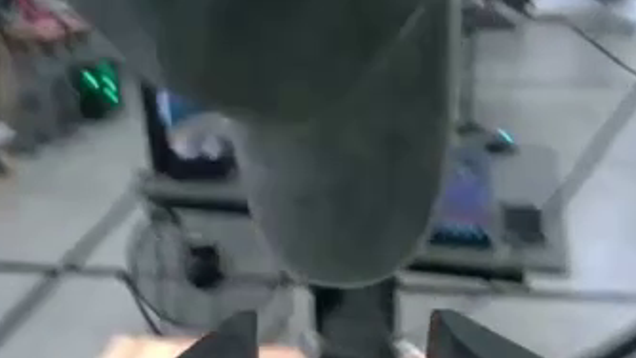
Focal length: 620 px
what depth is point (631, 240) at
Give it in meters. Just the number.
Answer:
3.085
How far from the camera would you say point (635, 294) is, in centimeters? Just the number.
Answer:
263.8
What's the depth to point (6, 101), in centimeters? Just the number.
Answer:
470.0
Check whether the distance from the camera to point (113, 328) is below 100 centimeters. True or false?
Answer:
false
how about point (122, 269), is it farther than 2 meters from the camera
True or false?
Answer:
true
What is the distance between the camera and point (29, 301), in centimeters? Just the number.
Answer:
268.4
